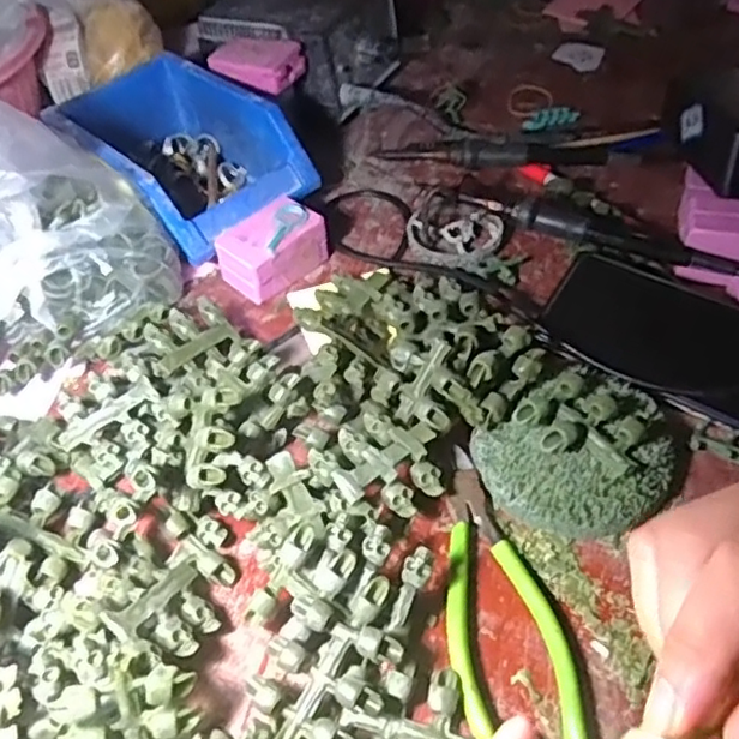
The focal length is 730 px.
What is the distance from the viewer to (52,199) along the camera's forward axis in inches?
19.47

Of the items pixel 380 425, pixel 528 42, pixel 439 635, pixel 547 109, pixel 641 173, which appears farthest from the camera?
pixel 528 42

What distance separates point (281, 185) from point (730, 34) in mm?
506

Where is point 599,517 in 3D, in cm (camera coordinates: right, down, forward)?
(11.7, 7.5, 37.3)

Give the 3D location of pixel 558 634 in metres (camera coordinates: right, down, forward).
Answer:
(0.089, 0.124, 0.344)

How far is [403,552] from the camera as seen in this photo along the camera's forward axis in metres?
0.386

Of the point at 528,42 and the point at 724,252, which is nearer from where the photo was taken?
the point at 724,252

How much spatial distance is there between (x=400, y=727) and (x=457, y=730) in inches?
0.99

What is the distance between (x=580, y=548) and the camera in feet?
1.239

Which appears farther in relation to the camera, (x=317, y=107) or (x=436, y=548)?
(x=317, y=107)

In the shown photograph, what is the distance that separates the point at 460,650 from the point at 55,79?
1.879 ft

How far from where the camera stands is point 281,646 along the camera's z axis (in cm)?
33.3

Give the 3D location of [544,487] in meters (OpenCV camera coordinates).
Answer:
(0.091, 0.061, 0.381)

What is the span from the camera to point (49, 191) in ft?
1.614

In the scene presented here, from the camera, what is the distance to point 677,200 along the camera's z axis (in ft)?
1.834

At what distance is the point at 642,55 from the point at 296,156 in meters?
0.379

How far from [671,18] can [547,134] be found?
0.276 m

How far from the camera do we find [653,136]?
601mm

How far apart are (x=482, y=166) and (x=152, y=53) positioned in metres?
0.296

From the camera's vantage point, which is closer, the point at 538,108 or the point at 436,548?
the point at 436,548

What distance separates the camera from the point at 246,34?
0.618 m

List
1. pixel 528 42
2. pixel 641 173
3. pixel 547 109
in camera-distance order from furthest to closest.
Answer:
pixel 528 42
pixel 547 109
pixel 641 173

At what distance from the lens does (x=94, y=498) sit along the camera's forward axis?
0.407m
